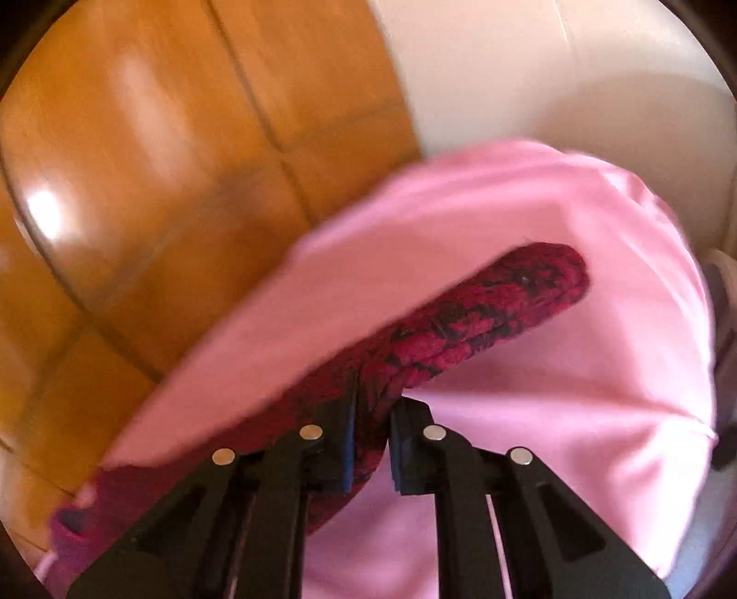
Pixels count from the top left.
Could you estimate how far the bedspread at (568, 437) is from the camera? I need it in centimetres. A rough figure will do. 15
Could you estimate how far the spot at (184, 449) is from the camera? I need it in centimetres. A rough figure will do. 25
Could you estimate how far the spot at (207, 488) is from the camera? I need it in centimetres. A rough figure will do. 5
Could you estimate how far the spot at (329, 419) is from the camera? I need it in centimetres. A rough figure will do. 9
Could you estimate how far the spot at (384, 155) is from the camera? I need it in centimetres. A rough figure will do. 53
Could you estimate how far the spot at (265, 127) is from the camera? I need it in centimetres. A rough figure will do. 35
